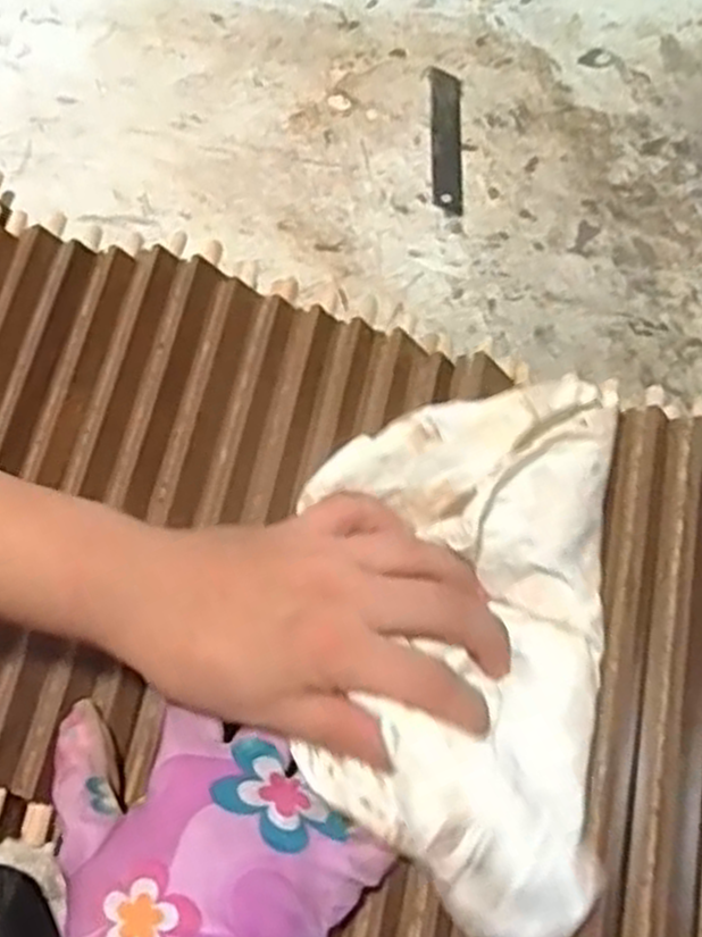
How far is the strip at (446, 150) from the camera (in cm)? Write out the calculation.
Edges: (444, 70), (447, 215)
True size ≈ 8.3 cm
Size in the image = sqrt((447 - 444)^2 + (215 - 70)^2) = 145 px
Focal length ≈ 890 px
Distance from the camera = focal length * true size / size in the image = 890 * 8.3 / 145 = 50.9 cm
